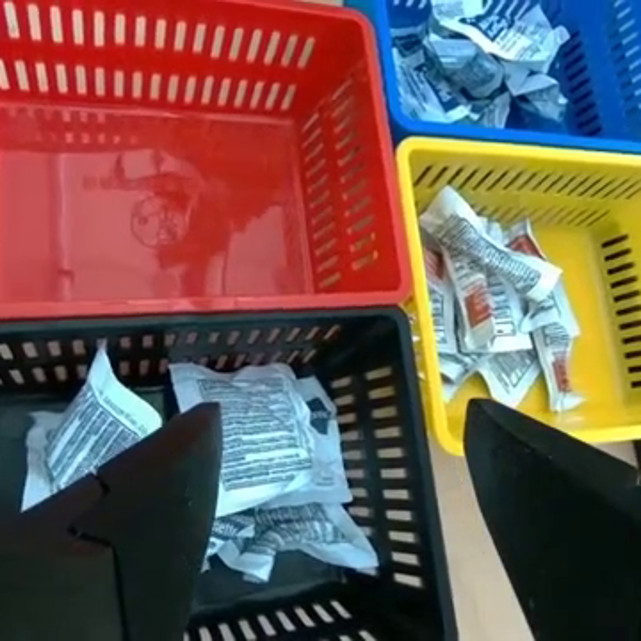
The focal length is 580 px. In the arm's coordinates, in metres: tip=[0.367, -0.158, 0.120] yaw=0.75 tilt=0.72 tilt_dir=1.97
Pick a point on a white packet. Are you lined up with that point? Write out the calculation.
White packet: pixel (266, 415)
Going straight down, the gripper lands at: (243, 459)
Error right in the image ≈ 0.008 m
Error up in the image ≈ 0.014 m
Image right, in the arm's axes = (cos(yaw), sin(yaw)) = (cos(0.75), sin(0.75)) = (0.732, 0.682)
Image up, in the arm's axes = (-sin(yaw), cos(yaw)) = (-0.682, 0.732)
Move = error right × image right + error up × image up = 0.008 × (0.732, 0.682) + 0.014 × (-0.682, 0.732) = (-0.004, 0.016) m
Target = tip + move = (0.367, -0.158) + (-0.004, 0.016) = (0.363, -0.142) m
Length of the move = √((-0.004)² + 0.016²) = 0.016 m
Lined up (within 0.02 m)? 0.016 < 0.02, so yes
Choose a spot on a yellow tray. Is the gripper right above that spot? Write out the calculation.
Yellow tray: pixel (622, 210)
Going straight down, the gripper lands at: (243, 459)
Error right in the image ≈ 0.183 m
Error up in the image ≈ 0.120 m
Image right, in the arm's axes = (cos(yaw), sin(yaw)) = (cos(0.75), sin(0.75)) = (0.732, 0.682)
Image up, in the arm's axes = (-sin(yaw), cos(yaw)) = (-0.682, 0.732)
Move = error right × image right + error up × image up = 0.183 × (0.732, 0.682) + 0.120 × (-0.682, 0.732) = (0.052, 0.213) m
Target = tip + move = (0.367, -0.158) + (0.052, 0.213) = (0.419, 0.055) m
Length of the move = √(0.052² + 0.213²) = 0.219 m
Lined up (within 0.02 m)? 0.219 ≥ 0.02, so no
